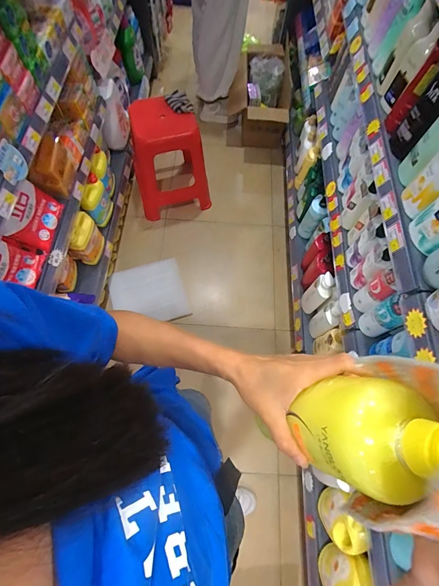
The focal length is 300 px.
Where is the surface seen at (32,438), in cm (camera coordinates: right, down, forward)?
(-11.3, 8.8, 18.0)

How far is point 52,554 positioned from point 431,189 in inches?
31.45

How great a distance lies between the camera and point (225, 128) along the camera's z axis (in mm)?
1846

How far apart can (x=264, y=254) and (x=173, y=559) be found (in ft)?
4.737

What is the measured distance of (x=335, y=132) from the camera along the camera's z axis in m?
1.157

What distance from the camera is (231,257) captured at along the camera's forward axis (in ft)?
5.310

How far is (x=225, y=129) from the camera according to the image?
1.847m

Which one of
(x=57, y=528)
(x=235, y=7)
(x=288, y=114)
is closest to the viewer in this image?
(x=57, y=528)

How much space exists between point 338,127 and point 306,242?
0.483m

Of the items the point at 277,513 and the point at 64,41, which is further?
the point at 277,513

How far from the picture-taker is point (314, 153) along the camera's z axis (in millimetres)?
1329

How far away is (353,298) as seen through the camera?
93.3 centimetres

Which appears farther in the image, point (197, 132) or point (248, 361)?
point (197, 132)

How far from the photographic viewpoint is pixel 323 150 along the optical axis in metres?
1.195

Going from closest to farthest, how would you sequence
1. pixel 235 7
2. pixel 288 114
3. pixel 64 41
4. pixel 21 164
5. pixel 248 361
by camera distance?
pixel 248 361, pixel 21 164, pixel 64 41, pixel 235 7, pixel 288 114

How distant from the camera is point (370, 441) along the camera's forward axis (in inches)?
9.02

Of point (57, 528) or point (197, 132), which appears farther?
point (197, 132)

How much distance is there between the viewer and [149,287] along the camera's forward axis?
1.460 m

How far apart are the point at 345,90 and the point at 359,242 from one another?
612 mm

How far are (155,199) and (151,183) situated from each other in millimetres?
85

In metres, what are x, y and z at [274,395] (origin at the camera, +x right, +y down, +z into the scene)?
(0.054, 0.102, 0.300)

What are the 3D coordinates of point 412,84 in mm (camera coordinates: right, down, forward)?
(461, -499, 706)

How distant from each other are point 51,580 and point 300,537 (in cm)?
119.9
